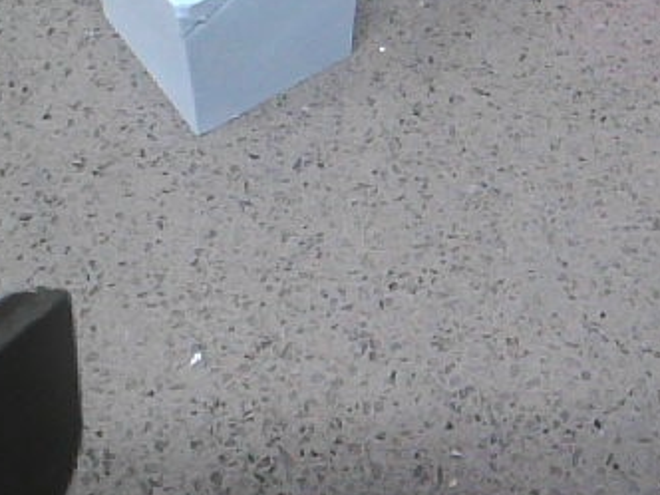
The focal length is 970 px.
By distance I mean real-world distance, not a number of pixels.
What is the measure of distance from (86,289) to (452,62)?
0.138m

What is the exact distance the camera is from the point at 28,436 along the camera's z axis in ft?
0.308

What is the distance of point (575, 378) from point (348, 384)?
64mm

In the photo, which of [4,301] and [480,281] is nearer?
[4,301]

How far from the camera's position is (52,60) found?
321 mm

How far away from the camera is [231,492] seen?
0.855 ft

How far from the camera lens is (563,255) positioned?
294 mm

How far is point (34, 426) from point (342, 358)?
0.186m

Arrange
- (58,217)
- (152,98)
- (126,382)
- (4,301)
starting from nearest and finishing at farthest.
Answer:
(4,301) < (126,382) < (58,217) < (152,98)

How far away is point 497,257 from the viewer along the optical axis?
0.293 metres

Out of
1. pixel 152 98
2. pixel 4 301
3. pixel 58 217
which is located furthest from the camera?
pixel 152 98

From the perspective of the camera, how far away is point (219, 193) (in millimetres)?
300

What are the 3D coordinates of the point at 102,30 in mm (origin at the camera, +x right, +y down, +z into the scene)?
(-76, -72, 327)

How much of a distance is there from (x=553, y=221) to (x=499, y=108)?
0.045 metres

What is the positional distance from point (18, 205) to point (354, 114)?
0.104m

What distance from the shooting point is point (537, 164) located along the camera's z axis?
0.309 metres

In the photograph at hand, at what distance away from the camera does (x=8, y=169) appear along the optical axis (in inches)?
11.87

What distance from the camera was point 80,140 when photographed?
30.7 cm

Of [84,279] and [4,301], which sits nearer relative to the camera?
[4,301]

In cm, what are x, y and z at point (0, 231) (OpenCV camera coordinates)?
(-9.4, -0.5, 29.2)

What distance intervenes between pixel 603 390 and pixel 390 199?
0.084m

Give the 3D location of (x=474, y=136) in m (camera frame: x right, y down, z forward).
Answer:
(0.047, -0.036, 0.313)

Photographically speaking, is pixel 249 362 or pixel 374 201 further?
pixel 374 201
